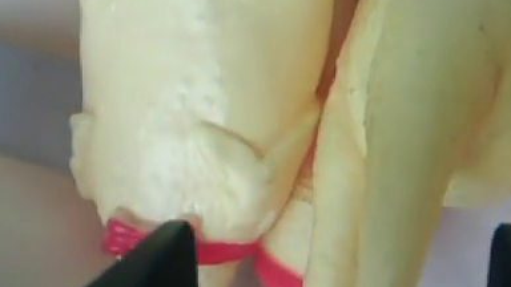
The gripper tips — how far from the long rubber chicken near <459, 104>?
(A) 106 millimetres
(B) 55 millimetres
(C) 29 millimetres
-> (B)
